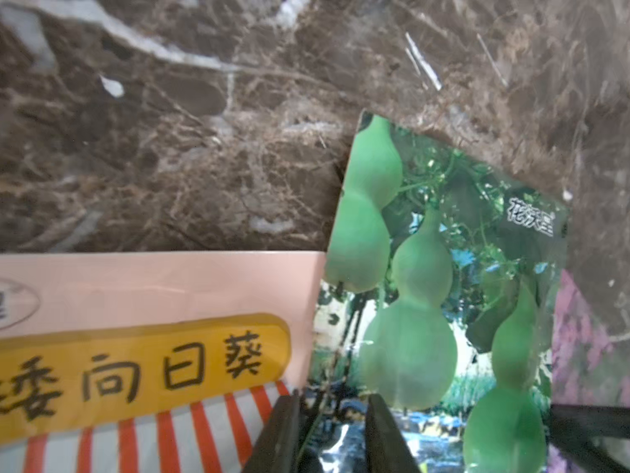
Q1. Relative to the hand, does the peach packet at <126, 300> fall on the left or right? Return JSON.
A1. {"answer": "left"}

